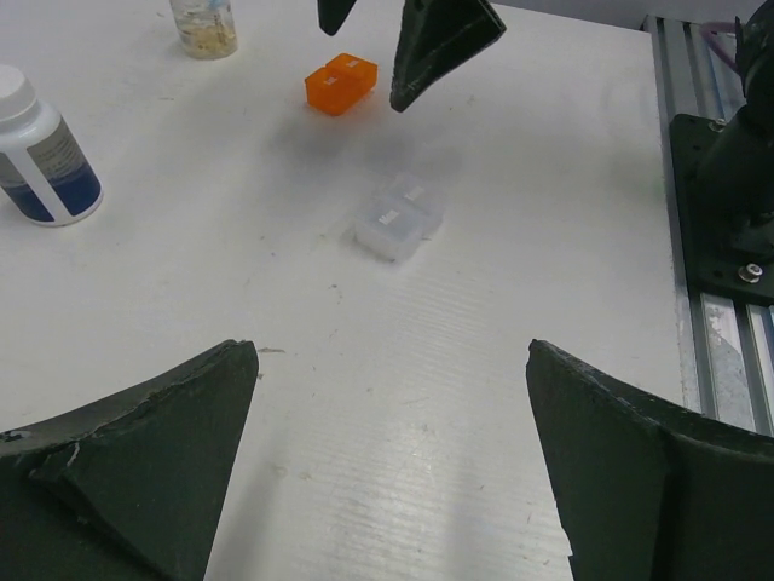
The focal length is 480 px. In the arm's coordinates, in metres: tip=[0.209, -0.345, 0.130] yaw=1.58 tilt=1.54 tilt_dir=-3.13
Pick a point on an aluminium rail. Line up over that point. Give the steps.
Aluminium rail: pixel (725, 351)
Going straight down, the gripper lands at: (379, 465)
Gap right in the picture ≈ 0.212 m
Gap up in the picture ≈ 0.075 m
Picture right, in the arm's axes = (cos(yaw), sin(yaw)) = (cos(1.58), sin(1.58)) = (-0.009, 1.000)
Picture up, in the arm's axes = (-sin(yaw), cos(yaw)) = (-1.000, -0.009)
Move = gap right * picture right + gap up * picture up = 0.212 * (-0.009, 1.000) + 0.075 * (-1.000, -0.009) = (-0.077, 0.211) m
New position = tip + move = (0.209, -0.345) + (-0.077, 0.211) = (0.132, -0.134) m
Distance to move = sqrt((-0.077)^2 + 0.211^2) = 0.225 m
Already lined up (within 0.02 m)? 0.225 >= 0.02, so no
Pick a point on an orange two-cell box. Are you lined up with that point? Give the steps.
Orange two-cell box: pixel (340, 82)
Going straight down, the gripper lands at: (379, 465)
Gap right in the picture ≈ -0.041 m
Gap up in the picture ≈ 0.301 m
Picture right, in the arm's axes = (cos(yaw), sin(yaw)) = (cos(1.58), sin(1.58)) = (-0.009, 1.000)
Picture up, in the arm's axes = (-sin(yaw), cos(yaw)) = (-1.000, -0.009)
Move = gap right * picture right + gap up * picture up = -0.041 * (-0.009, 1.000) + 0.301 * (-1.000, -0.009) = (-0.301, -0.044) m
New position = tip + move = (0.209, -0.345) + (-0.301, -0.044) = (-0.092, -0.389) m
Distance to move = sqrt((-0.301)^2 + (-0.044)^2) = 0.304 m
Lined up (within 0.02 m)? 0.304 >= 0.02, so no
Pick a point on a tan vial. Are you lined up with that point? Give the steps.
Tan vial: pixel (203, 27)
Going straight down, the gripper lands at: (379, 465)
Gap right in the picture ≈ -0.166 m
Gap up in the picture ≈ 0.360 m
Picture right, in the arm's axes = (cos(yaw), sin(yaw)) = (cos(1.58), sin(1.58)) = (-0.009, 1.000)
Picture up, in the arm's axes = (-sin(yaw), cos(yaw)) = (-1.000, -0.009)
Move = gap right * picture right + gap up * picture up = -0.166 * (-0.009, 1.000) + 0.360 * (-1.000, -0.009) = (-0.359, -0.169) m
New position = tip + move = (0.209, -0.345) + (-0.359, -0.169) = (-0.150, -0.514) m
Distance to move = sqrt((-0.359)^2 + (-0.169)^2) = 0.397 m
Lined up (within 0.02 m)? 0.397 >= 0.02, so no
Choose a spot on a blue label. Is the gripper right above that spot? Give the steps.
Blue label: pixel (36, 151)
Going straight down, the gripper lands at: (379, 465)
Gap right in the picture ≈ -0.204 m
Gap up in the picture ≈ 0.150 m
Picture right, in the arm's axes = (cos(yaw), sin(yaw)) = (cos(1.58), sin(1.58)) = (-0.009, 1.000)
Picture up, in the arm's axes = (-sin(yaw), cos(yaw)) = (-1.000, -0.009)
Move = gap right * picture right + gap up * picture up = -0.204 * (-0.009, 1.000) + 0.150 * (-1.000, -0.009) = (-0.148, -0.205) m
New position = tip + move = (0.209, -0.345) + (-0.148, -0.205) = (0.061, -0.550) m
Distance to move = sqrt((-0.148)^2 + (-0.205)^2) = 0.253 m
Lined up (within 0.02 m)? 0.253 >= 0.02, so no
